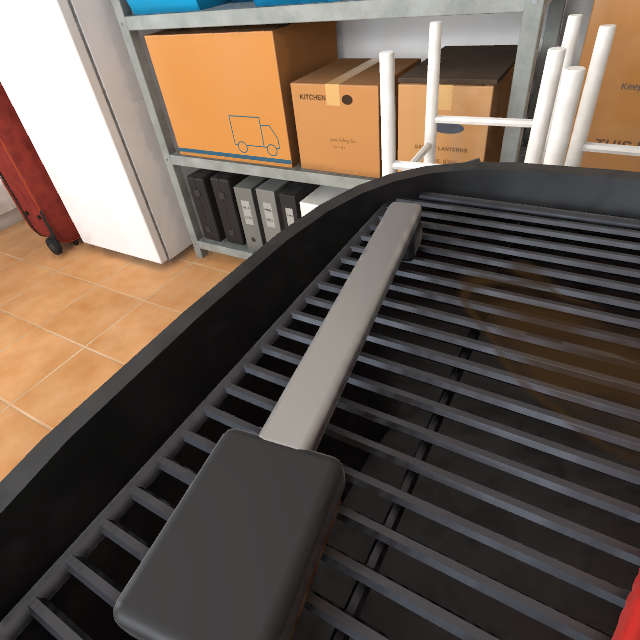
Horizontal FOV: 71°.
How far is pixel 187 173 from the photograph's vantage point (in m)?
2.13

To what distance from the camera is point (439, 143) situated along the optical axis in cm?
123.6

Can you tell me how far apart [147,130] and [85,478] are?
1997mm

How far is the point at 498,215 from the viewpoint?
333mm

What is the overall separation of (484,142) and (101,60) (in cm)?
141.7

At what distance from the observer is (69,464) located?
196mm

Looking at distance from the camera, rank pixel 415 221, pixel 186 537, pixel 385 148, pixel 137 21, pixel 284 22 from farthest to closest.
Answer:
pixel 137 21, pixel 284 22, pixel 385 148, pixel 415 221, pixel 186 537

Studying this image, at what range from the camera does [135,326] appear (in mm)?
1841

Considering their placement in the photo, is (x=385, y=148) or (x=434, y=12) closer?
(x=385, y=148)

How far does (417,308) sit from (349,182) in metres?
1.33

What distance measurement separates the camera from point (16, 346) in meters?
1.82

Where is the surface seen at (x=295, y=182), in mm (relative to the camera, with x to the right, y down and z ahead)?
(-99, -556, 1795)

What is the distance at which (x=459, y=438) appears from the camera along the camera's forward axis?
368 mm

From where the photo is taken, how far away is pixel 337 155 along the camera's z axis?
4.887 ft

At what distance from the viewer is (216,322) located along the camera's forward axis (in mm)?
264

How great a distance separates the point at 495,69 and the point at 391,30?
60.1cm

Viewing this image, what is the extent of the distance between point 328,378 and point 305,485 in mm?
48

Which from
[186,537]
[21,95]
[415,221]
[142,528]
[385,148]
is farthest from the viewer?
[21,95]

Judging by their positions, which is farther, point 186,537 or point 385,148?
point 385,148

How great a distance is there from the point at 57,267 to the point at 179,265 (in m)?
0.67

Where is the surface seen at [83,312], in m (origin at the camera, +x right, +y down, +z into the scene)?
(-1.041, -0.033, 1.956)

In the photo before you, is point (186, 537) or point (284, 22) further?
point (284, 22)

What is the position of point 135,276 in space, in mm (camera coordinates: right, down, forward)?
(-888, -209, 2138)
